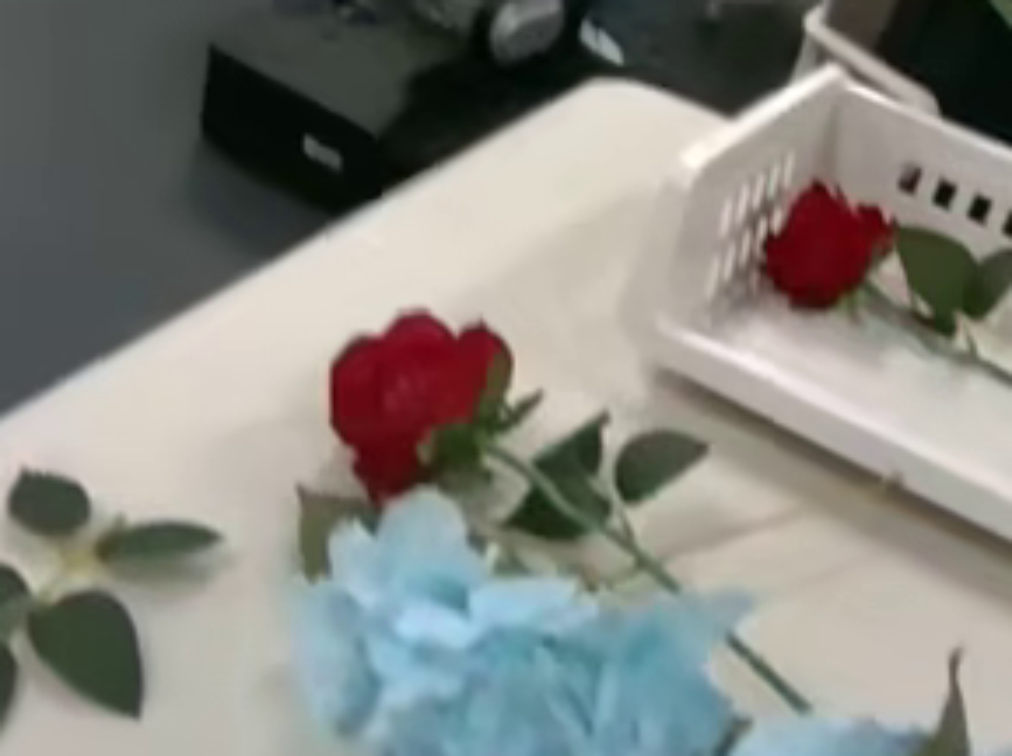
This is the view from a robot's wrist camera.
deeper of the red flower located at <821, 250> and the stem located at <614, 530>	The red flower
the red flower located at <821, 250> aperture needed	5.8 cm
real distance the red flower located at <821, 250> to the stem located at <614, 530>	27.6 cm
